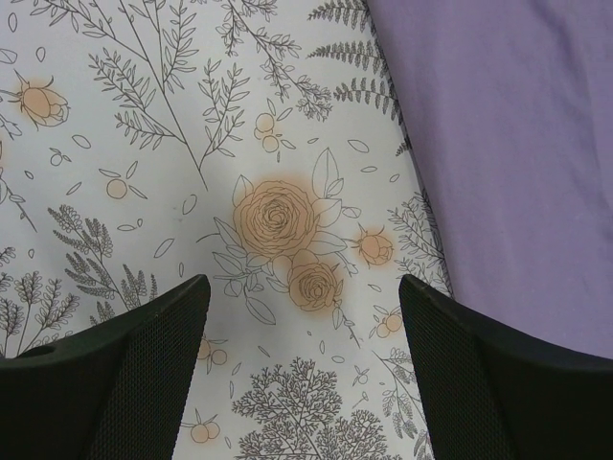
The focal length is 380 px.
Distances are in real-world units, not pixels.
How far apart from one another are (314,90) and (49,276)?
15.5 cm

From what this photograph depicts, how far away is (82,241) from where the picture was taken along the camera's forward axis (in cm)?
17.6

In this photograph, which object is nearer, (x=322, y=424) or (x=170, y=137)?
(x=170, y=137)

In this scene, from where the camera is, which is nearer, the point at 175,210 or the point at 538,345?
the point at 538,345

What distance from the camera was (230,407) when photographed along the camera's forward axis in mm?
200

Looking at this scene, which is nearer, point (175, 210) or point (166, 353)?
point (166, 353)

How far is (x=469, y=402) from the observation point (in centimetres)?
8.5

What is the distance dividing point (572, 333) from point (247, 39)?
256 millimetres

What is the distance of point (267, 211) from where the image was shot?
19.1 centimetres

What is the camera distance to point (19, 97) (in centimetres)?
16.3

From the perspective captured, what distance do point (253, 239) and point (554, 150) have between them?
0.588ft

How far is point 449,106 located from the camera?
198 mm

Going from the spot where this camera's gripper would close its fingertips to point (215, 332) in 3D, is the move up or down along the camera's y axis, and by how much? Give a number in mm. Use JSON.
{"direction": "down", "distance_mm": 31}

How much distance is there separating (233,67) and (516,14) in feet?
0.507

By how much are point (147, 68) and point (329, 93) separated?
87 mm

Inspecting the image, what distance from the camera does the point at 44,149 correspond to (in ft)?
0.550

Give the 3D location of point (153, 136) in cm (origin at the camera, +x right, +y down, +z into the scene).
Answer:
(-7.2, -4.6, 17.6)

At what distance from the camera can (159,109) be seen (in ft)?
0.573

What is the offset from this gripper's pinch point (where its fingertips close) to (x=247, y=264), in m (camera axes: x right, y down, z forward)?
(-0.029, -0.003, 0.043)

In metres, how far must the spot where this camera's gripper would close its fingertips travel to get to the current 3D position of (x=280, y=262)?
0.048

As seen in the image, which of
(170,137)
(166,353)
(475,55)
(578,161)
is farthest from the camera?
(578,161)

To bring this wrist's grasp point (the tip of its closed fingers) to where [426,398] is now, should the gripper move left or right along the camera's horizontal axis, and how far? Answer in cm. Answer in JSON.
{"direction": "right", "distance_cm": 3.9}

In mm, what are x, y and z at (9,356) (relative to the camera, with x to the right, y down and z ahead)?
(-141, 57, 176)

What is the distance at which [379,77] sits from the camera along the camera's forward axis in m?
0.193

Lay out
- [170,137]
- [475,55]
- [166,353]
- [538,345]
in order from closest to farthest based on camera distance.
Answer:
[538,345]
[166,353]
[170,137]
[475,55]

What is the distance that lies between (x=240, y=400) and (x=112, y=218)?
0.114 m

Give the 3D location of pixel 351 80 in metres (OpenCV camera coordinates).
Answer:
(0.023, -0.078, 0.190)
